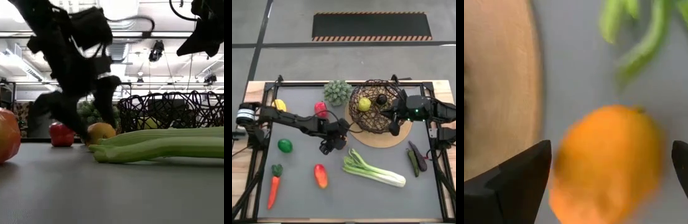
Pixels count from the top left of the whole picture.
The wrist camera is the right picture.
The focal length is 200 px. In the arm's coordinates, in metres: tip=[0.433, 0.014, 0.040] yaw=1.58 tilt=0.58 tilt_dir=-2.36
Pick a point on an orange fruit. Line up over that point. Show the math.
Orange fruit: pixel (605, 165)
Spot straight below the gripper: (613, 148)
Offset right in the image: about 0.003 m
Offset up in the image: about -0.005 m
Image right, in the arm's axes = (cos(yaw), sin(yaw)) = (cos(1.58), sin(1.58)) = (-0.009, 1.000)
Image up, in the arm's axes = (-sin(yaw), cos(yaw)) = (-1.000, -0.009)
Move = offset right * image right + offset up * image up = 0.003 * (-0.009, 1.000) + (-0.005) * (-1.000, -0.009) = (0.005, 0.003) m
Target = tip + move = (0.433, 0.014) + (0.005, 0.003) = (0.438, 0.017) m
Distance to move = sqrt(0.005^2 + 0.003^2) = 0.006 m
Lined up before moving (within 0.02 m)? 0.006 < 0.02, so yes
